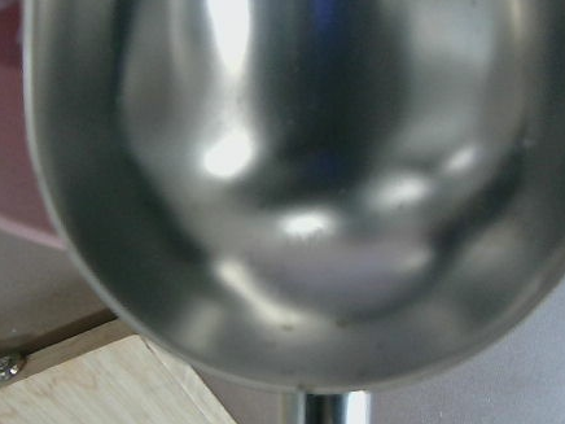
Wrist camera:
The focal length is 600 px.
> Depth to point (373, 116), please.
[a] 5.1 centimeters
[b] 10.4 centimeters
[b] 10.4 centimeters
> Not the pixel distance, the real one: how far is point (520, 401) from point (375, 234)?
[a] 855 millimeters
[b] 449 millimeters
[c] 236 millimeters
[c] 236 millimeters
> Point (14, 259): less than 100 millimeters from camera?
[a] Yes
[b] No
[b] No
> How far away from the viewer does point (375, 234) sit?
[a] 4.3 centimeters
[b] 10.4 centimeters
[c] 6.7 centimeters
[b] 10.4 centimeters
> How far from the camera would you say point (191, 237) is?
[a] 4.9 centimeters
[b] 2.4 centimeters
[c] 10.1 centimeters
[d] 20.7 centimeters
[c] 10.1 centimeters
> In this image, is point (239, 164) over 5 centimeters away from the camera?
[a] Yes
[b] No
[a] Yes
